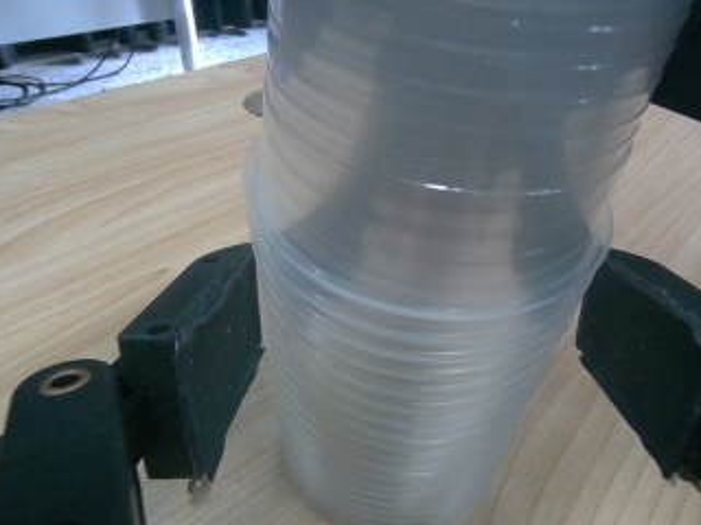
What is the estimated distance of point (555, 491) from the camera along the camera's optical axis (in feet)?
0.48

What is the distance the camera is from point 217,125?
313 mm

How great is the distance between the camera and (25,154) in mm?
278

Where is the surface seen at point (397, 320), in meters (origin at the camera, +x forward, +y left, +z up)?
(0.070, -0.007, -0.009)

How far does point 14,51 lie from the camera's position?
1.70m

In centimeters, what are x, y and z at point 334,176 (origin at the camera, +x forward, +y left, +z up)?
(6.4, 0.2, 1.2)

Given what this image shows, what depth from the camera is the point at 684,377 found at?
2.76 inches

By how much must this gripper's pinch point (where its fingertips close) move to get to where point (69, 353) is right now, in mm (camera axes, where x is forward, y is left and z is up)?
(67, 119, -26)

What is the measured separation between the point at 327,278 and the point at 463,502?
3.82 inches

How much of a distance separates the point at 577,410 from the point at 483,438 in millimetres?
75

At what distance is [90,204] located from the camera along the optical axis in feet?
0.81

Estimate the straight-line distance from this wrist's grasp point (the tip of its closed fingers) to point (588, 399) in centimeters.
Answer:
10.4

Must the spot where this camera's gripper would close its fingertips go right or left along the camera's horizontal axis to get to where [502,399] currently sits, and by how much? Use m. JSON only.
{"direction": "right", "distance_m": 0.019}

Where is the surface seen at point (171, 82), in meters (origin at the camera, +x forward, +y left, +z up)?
(0.358, 0.131, 0.133)

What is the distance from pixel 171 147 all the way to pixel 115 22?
1.42 metres

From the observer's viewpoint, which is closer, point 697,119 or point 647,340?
point 647,340

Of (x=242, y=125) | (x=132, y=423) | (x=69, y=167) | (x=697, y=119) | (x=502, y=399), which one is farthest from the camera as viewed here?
(x=697, y=119)

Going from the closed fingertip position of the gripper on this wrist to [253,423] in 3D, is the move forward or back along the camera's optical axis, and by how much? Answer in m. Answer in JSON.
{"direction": "forward", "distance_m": 0.049}

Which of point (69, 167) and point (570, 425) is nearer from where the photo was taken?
point (570, 425)

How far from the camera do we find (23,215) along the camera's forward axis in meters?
0.24

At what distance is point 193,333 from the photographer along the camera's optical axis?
70 mm

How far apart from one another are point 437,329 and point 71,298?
0.594 feet

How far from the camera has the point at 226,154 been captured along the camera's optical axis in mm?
288

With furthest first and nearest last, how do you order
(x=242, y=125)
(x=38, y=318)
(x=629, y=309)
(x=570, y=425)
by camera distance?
(x=242, y=125) → (x=38, y=318) → (x=570, y=425) → (x=629, y=309)

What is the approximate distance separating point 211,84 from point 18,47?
1838 millimetres
